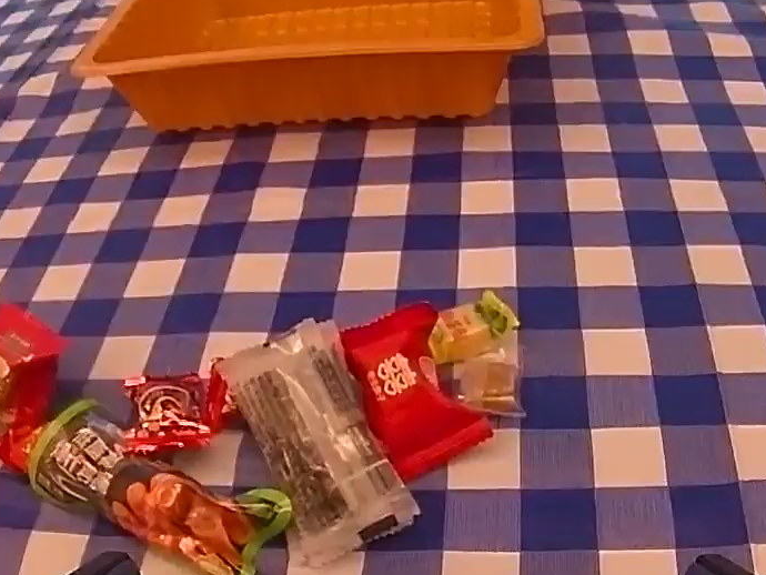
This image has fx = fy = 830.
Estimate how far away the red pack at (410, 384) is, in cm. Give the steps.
True span ≈ 6.3 cm
Endpoints: (380, 318), (446, 461)
Span in pixels = √((446 − 380)² + (461 − 318)²) = 157 px
Distance = focal length × true span / span in pixels = 830 × 6.3 / 157 = 33.3 cm
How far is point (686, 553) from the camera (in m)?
0.282
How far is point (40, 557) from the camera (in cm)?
30.5
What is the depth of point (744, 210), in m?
0.406
